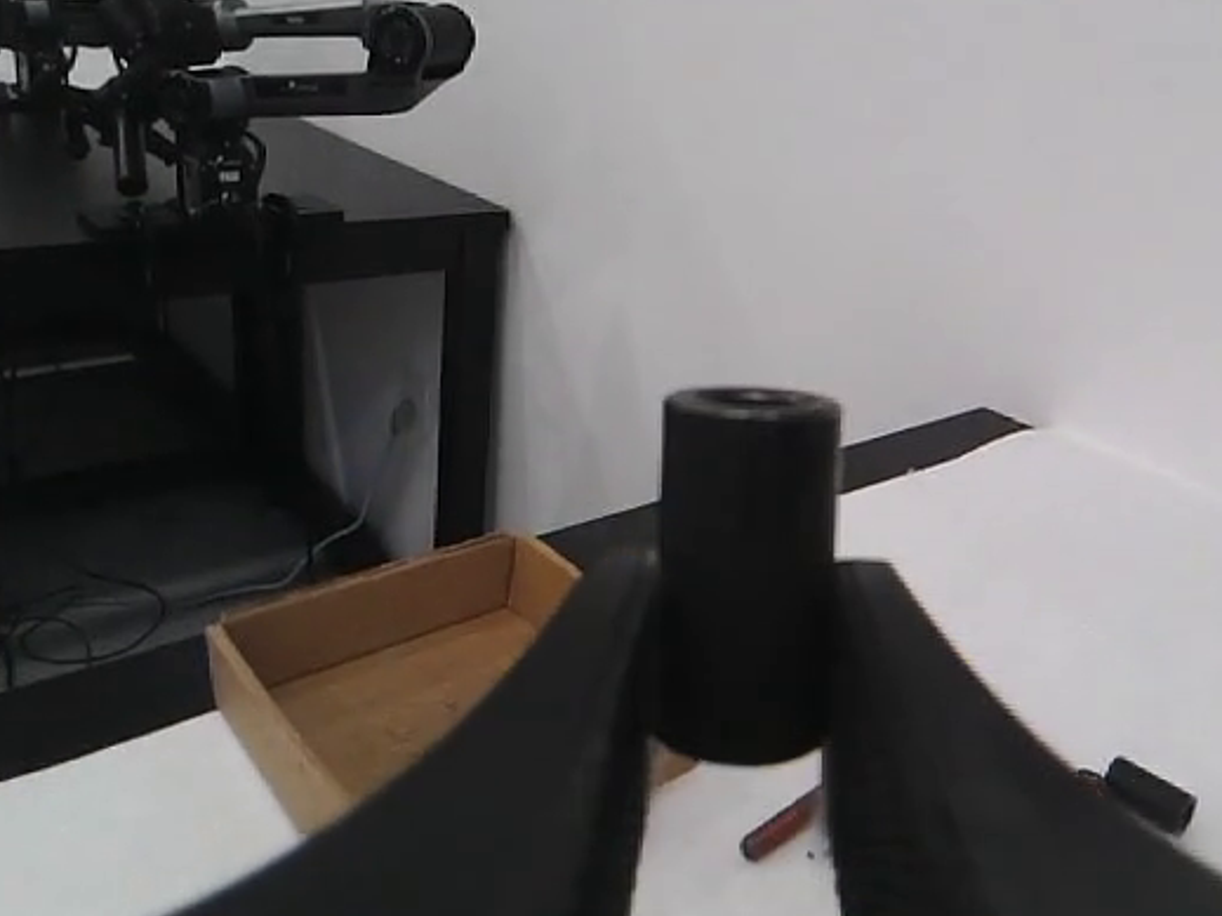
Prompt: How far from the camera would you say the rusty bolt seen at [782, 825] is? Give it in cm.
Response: The camera is 45.7 centimetres from the rusty bolt seen at [782, 825].

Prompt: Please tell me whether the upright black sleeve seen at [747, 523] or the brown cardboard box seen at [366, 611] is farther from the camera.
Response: I think the brown cardboard box.

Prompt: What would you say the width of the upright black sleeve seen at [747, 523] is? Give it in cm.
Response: Around 1.7 centimetres, I'd say.

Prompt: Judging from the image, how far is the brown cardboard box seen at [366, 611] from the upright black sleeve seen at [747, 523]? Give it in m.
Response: That's roughly 0.479 metres.

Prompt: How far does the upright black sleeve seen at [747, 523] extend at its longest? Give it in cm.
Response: I make the upright black sleeve seen at [747, 523] about 3.5 centimetres.

